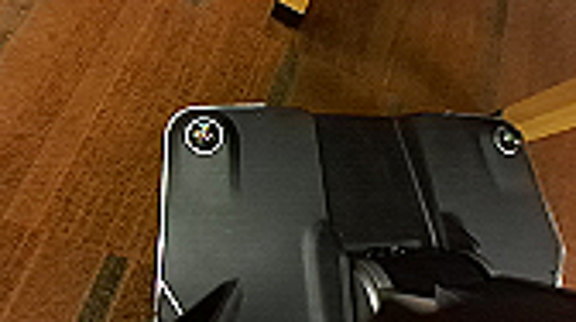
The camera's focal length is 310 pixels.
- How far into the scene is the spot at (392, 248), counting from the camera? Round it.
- Around 18 inches.
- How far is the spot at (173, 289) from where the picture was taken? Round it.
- Around 15 inches.
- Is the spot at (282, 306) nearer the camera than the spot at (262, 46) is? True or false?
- True.
